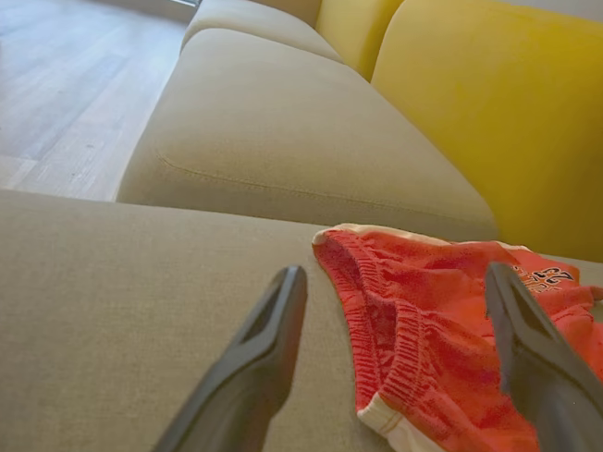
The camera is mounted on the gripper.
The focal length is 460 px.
the shorts at x=430, y=349 camera depth: 10 inches.
point x=383, y=287 camera distance: 12 inches.
distance between the shorts at x=430, y=349 and point x=222, y=424: 8 inches.
point x=222, y=424 camera distance: 3 inches.
point x=320, y=55 depth: 55 inches.
nearer to lens (point x=226, y=9 / point x=375, y=218): Point x=375, y=218.
